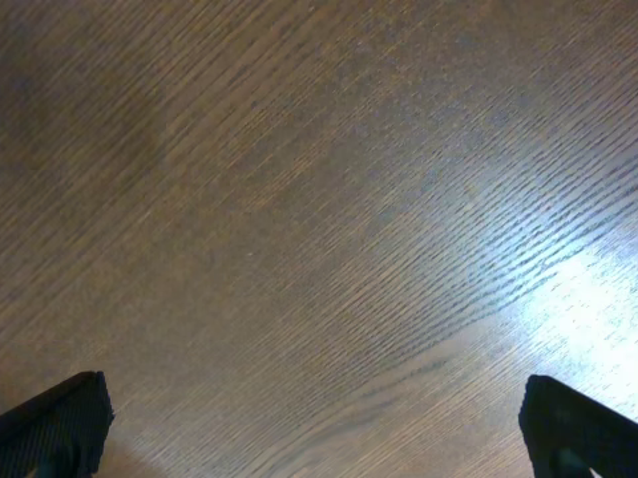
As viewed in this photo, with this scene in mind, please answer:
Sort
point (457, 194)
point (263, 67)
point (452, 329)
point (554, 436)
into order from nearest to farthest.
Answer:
point (554, 436) < point (263, 67) < point (457, 194) < point (452, 329)

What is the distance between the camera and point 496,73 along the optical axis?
0.20 metres

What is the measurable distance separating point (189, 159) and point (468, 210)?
0.14 metres

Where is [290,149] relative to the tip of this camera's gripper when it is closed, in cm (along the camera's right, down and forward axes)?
(-1.2, -7.7, 11.0)

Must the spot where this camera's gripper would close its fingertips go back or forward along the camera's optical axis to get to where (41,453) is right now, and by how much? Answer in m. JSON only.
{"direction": "back", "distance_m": 0.023}

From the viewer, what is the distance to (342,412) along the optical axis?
0.25 meters

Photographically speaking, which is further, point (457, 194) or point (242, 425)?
point (242, 425)

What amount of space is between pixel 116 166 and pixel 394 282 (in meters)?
0.15

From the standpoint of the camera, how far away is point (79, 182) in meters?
0.20

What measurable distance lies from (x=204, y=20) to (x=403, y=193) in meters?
0.12

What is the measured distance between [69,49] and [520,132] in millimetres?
212

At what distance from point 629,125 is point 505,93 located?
0.07 m

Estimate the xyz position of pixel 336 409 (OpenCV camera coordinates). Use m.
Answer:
(0.010, 0.097, 0.246)

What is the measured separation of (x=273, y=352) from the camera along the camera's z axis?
0.764 ft

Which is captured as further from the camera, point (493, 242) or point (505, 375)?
point (505, 375)

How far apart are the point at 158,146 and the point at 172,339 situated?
3.93 inches

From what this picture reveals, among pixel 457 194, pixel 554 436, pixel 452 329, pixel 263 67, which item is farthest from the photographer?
pixel 452 329

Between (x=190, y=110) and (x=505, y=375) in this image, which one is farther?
(x=505, y=375)

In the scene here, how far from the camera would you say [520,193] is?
0.724 feet

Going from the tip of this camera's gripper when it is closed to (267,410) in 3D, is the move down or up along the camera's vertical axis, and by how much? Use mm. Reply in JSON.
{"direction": "down", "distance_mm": 63}

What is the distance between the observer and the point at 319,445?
25.2cm

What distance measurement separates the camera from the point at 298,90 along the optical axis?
7.78 inches

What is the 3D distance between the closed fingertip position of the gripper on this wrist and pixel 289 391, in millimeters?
154

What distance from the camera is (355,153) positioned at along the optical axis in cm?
20.8

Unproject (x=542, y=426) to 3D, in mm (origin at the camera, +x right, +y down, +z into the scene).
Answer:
(45, 38, 87)

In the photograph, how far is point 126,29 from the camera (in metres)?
0.18

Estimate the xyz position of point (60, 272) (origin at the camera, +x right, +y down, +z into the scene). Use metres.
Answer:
(-0.129, 0.017, 0.211)
